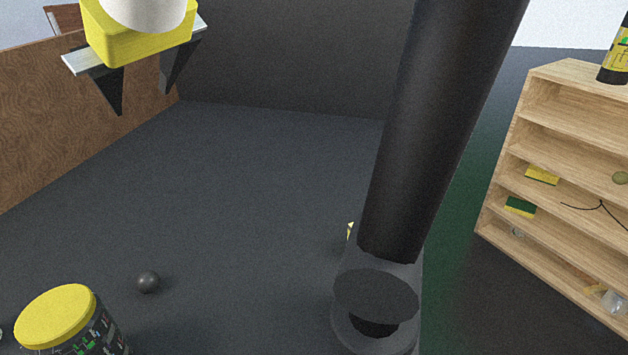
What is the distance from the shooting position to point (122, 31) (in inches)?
10.08

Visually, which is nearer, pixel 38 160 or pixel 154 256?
pixel 154 256

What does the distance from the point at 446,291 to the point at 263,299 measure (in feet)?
3.091

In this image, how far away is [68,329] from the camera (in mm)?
381

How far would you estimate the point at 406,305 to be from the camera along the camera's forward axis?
1.269 feet

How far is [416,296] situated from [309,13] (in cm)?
88.3

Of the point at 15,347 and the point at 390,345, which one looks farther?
the point at 15,347

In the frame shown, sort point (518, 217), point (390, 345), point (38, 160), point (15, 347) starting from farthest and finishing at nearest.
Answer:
point (518, 217), point (38, 160), point (15, 347), point (390, 345)

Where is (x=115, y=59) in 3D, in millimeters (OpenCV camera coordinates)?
(-165, -98, 278)

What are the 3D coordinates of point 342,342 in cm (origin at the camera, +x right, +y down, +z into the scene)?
(4.0, 23.3, 47.4)

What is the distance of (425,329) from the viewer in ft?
3.771

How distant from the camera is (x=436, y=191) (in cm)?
31.8

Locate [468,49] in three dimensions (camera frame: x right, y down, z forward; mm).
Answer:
(108, -90, 236)

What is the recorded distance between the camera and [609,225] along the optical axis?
1.108m

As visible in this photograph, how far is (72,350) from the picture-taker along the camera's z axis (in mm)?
390

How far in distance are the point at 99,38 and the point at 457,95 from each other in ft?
0.916

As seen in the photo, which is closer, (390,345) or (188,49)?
(188,49)

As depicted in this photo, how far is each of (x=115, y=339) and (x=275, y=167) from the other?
0.538 m

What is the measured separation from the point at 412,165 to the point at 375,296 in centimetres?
17.7

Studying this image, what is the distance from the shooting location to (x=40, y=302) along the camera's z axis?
1.343 feet

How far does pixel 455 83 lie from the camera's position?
25.1 centimetres

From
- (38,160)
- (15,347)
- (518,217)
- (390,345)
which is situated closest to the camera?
(390,345)

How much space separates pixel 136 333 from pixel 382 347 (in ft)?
1.237
